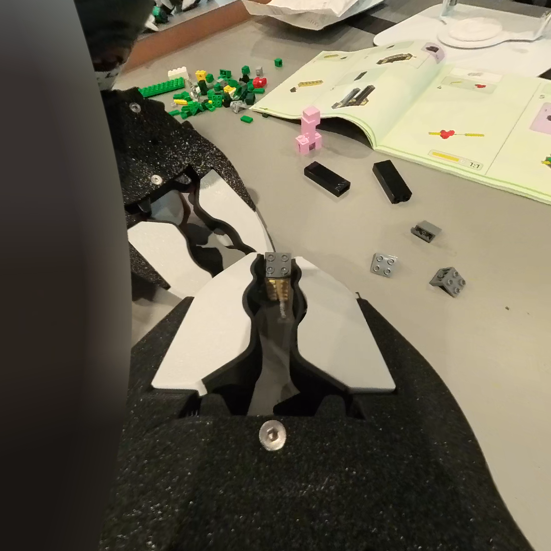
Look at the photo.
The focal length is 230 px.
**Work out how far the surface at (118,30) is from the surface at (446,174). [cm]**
approx. 26 centimetres

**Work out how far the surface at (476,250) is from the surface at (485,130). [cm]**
approx. 15 centimetres

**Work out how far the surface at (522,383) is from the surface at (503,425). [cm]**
approx. 3 centimetres

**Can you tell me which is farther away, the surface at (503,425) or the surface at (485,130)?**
the surface at (485,130)

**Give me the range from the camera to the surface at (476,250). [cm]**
approx. 18 centimetres

